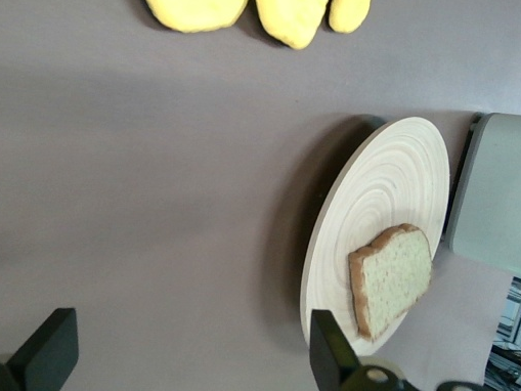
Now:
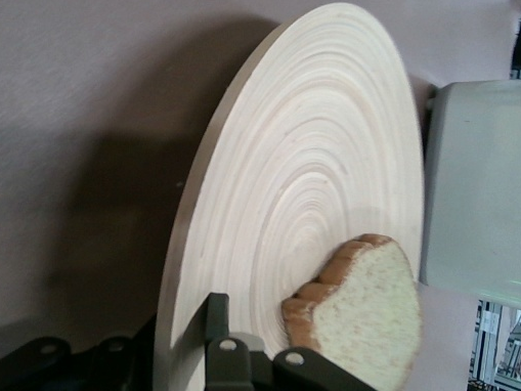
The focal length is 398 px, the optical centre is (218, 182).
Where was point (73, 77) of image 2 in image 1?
[294, 164]
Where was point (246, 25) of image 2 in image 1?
[355, 122]
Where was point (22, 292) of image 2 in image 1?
[272, 241]
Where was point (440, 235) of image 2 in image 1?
[466, 222]
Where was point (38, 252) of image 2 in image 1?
[277, 227]
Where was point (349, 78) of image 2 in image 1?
[406, 144]
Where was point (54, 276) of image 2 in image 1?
[280, 236]
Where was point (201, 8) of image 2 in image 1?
[337, 122]
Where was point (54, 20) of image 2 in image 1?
[291, 146]
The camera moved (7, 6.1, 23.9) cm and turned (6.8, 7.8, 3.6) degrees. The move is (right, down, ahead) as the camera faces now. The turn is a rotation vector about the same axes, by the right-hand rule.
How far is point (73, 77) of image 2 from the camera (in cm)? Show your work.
Match in image 1: (294, 164)
Lens distortion: small
With the camera's turn undone = (294, 164) rotated by (-6.8, -7.8, -3.6) degrees = (239, 208)
Shift in x = 239 - 73 = 166 px
Pixels from centre = 239 - 218 = 21 px
Depth = (focal length * move right - pixels from centre * move ahead) / shift = (398 * 7 - 21 * 23.9) / 166 = (2786 - 501.9) / 166 = 2284.1 / 166 = 13.8 cm
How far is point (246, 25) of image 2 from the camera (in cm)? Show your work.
Match in image 1: (355, 122)
Lens distortion: small
With the camera's turn undone = (355, 122) rotated by (-6.8, -7.8, -3.6) degrees = (293, 165)
Shift in y = 165 - 25 = 140 px
Pixels from centre = 165 - 182 = -17 px
Depth = (focal length * move down - pixels from centre * move ahead) / shift = (398 * 6.1 - (-17) * 23.9) / 140 = (2427.8 - (-406.3)) / 140 = 2834.1 / 140 = 20.2 cm
